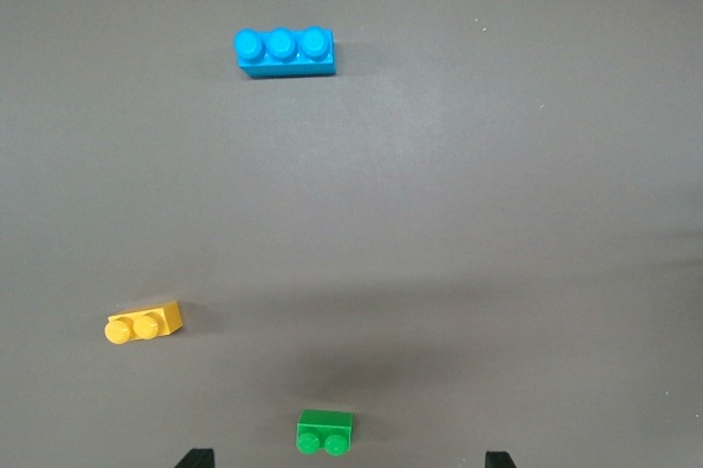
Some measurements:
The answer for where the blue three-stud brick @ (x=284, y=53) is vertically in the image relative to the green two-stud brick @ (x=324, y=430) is up.
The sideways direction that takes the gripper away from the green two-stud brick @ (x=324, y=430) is right.
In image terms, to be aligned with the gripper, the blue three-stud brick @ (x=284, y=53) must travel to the right.
